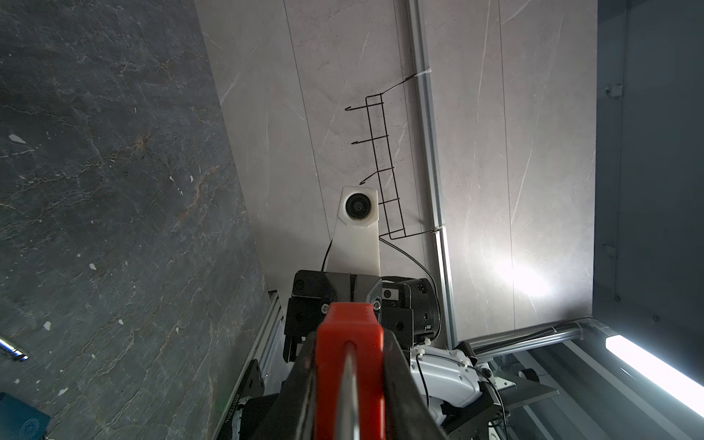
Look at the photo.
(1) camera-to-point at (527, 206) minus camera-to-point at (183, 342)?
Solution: 373 mm
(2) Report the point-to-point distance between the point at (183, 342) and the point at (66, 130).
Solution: 246 mm
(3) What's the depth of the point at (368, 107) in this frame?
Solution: 615 mm
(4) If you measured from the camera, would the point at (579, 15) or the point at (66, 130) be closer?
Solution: the point at (66, 130)
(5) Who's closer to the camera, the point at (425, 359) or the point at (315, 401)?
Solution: the point at (315, 401)
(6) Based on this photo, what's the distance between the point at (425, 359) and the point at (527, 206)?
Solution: 535 mm
